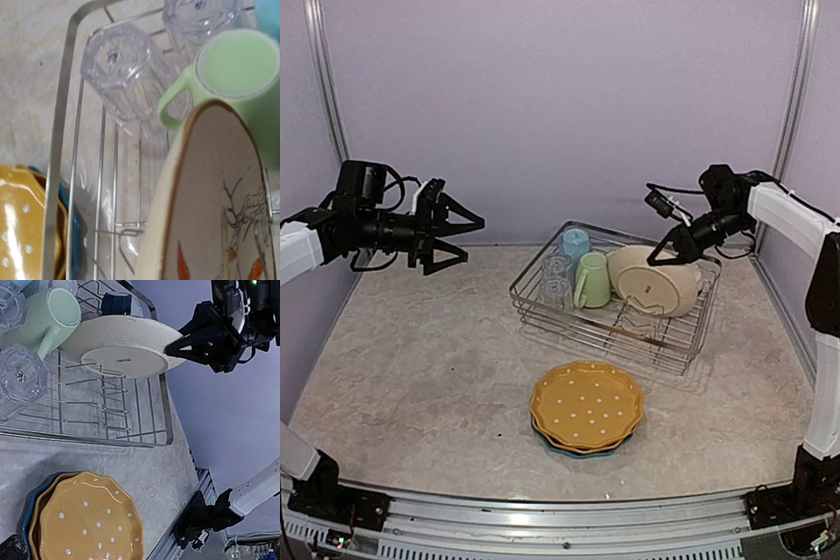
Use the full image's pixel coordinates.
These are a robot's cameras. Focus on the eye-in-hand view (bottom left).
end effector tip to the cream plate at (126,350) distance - 32.0cm
